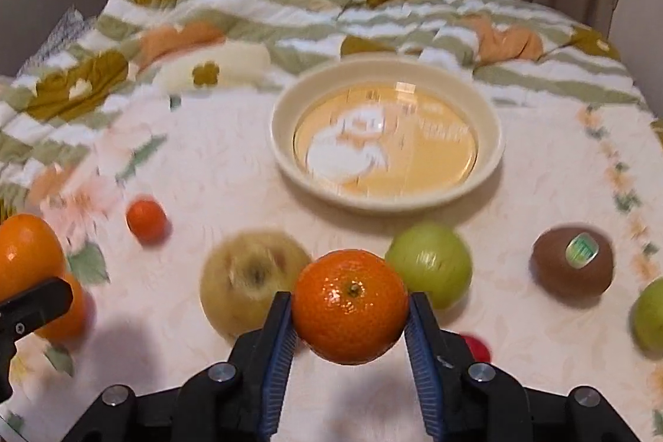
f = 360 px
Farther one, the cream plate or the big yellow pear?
The cream plate
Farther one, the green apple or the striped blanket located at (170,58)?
The striped blanket
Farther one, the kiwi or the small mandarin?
The kiwi
